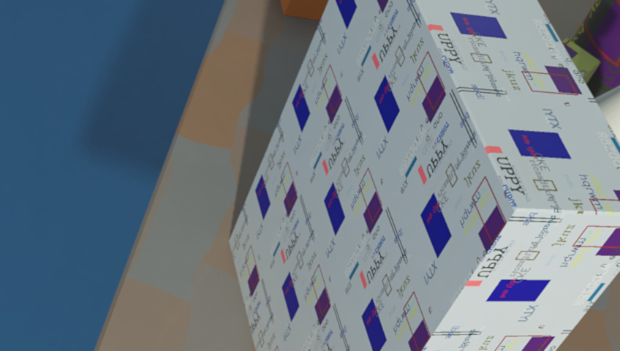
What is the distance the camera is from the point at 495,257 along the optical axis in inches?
13.72

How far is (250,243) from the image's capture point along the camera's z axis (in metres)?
0.55

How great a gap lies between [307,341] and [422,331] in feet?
0.34

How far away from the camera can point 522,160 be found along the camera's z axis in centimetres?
35.0

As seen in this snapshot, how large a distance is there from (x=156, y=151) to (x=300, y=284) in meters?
1.10

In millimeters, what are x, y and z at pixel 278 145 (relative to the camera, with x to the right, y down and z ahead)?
(-15, -14, 516)

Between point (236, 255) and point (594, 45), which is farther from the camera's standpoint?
point (594, 45)

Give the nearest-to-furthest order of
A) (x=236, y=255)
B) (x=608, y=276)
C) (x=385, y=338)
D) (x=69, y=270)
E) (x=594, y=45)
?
(x=608, y=276) < (x=385, y=338) < (x=236, y=255) < (x=594, y=45) < (x=69, y=270)

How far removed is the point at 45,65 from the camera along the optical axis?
1607 mm

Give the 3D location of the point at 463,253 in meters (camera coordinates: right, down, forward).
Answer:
(0.050, 0.025, 0.359)

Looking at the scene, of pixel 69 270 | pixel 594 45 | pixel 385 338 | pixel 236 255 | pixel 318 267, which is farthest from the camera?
pixel 69 270

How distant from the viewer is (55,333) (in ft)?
4.24

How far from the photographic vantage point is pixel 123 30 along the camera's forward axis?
1.72 m

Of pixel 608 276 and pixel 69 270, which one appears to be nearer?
pixel 608 276

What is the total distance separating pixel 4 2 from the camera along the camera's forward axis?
167.4cm

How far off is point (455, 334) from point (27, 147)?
3.905 ft

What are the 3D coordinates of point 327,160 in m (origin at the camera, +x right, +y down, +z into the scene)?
(0.007, -0.006, 0.463)

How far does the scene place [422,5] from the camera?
39.5 cm

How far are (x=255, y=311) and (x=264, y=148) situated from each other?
0.427 feet

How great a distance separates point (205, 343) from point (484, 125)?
22.2cm

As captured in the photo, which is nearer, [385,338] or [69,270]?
[385,338]

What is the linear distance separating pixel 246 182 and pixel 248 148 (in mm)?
27

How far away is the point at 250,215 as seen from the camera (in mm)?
547
